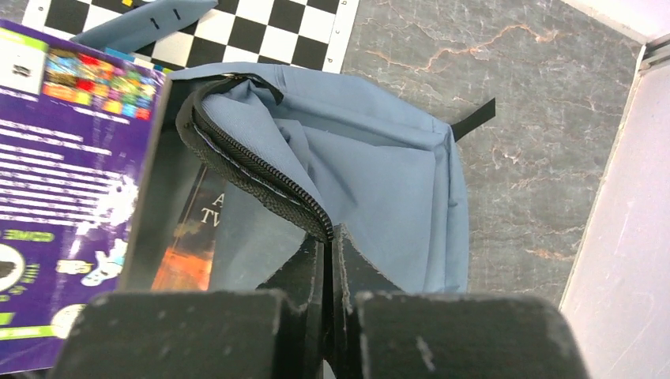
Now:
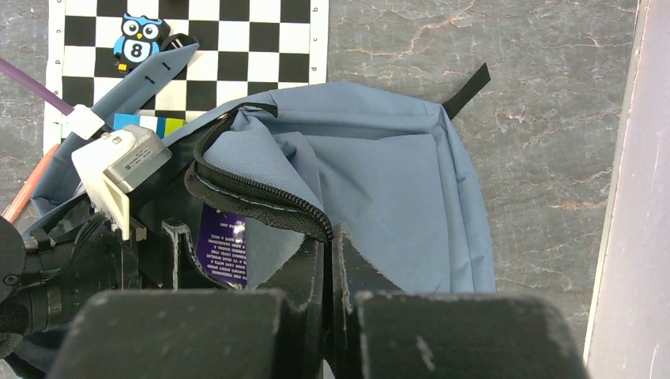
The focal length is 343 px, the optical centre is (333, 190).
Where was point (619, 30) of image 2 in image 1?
[614, 101]
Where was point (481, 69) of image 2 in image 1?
[490, 103]
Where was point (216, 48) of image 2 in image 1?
[233, 12]
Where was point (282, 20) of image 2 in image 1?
[309, 3]
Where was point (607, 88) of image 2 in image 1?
[595, 151]
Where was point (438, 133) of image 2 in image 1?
[440, 153]
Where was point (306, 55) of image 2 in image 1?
[325, 45]
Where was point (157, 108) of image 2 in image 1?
[154, 56]
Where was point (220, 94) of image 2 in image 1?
[227, 59]
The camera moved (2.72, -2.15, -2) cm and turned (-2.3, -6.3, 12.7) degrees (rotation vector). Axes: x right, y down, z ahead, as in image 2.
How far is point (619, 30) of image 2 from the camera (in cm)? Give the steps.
Match in image 1: (614, 101)
Lens distortion: small
Corrected for the turn = (614, 101) rotated by (2.3, 6.3, -12.7) degrees = (656, 5)
Disparity in x = 656 − 619 = 37 px
Pixels from centre = 656 − 333 = 323 px
Depth = (focal length × move right − pixels from centre × move ahead) ÷ disparity = (343 × 2.72 − 323 × (-2)) ÷ 37 = (932.96 − (-646)) ÷ 37 = 1578.96 ÷ 37 = 42.7 cm
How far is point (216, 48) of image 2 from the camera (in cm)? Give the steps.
Match in image 1: (233, 12)
Lens distortion: small
Corrected for the turn = (233, 12) rotated by (2.3, 6.3, -12.7) degrees = (234, 22)
Disparity in y = 22 − 48 = -26 px
Pixels from centre = 22 − 190 = -168 px
Depth = (focal length × move down − pixels from centre × move ahead) ÷ disparity = (343 × (-2.15) − (-168) × (-2)) ÷ (-26) = (-737.45 − 336) ÷ (-26) = -1073.45 ÷ (-26) = 41.3 cm
